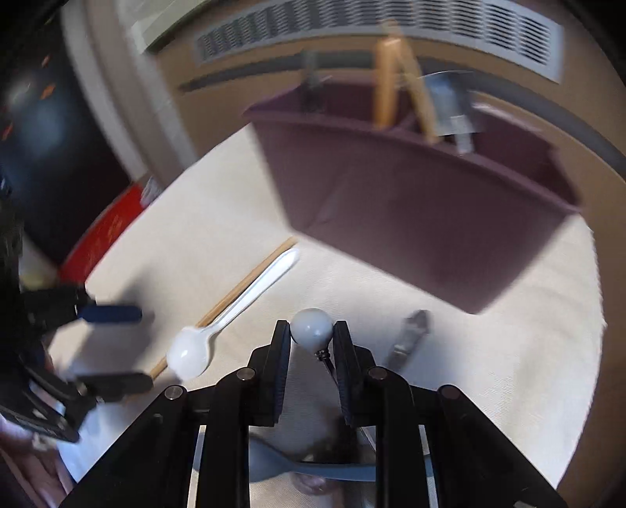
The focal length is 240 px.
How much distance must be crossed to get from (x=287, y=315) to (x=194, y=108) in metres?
0.564

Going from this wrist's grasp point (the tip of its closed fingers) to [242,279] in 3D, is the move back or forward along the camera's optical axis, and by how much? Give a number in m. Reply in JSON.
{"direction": "forward", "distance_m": 0.043}

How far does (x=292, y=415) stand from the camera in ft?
0.373

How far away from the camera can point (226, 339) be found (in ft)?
0.481

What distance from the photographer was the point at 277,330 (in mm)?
111

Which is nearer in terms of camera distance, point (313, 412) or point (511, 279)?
point (511, 279)

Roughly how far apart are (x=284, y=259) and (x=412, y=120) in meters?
0.129

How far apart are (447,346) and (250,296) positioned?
13.2cm

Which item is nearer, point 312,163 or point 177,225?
point 312,163

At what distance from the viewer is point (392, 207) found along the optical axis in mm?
92

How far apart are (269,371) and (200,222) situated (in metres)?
0.186

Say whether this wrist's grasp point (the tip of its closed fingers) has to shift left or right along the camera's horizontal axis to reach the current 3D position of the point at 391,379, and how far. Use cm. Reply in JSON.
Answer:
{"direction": "right", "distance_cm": 2.6}

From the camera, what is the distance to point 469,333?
4.76 inches

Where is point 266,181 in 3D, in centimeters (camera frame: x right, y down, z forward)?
(-4.7, -8.8, 23.7)

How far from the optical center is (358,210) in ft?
0.351

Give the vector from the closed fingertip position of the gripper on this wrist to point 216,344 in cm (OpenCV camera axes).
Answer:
(-6.5, 1.6, 1.6)

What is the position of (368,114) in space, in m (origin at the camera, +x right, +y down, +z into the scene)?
(0.037, -0.099, 0.132)

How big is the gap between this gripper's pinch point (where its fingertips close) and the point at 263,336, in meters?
0.036

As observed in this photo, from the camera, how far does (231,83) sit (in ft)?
1.089

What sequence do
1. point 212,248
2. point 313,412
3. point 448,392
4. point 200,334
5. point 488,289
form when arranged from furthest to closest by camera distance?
point 212,248, point 200,334, point 313,412, point 488,289, point 448,392

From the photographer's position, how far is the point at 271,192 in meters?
0.224

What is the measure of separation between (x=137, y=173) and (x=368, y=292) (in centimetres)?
211.2

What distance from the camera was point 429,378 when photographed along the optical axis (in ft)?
0.370

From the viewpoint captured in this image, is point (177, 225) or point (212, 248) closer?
point (212, 248)

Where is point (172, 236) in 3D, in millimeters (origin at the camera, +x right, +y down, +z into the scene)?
(-143, -30, 218)

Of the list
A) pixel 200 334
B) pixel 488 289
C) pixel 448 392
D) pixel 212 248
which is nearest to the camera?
pixel 448 392

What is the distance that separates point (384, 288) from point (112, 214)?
2.014 metres
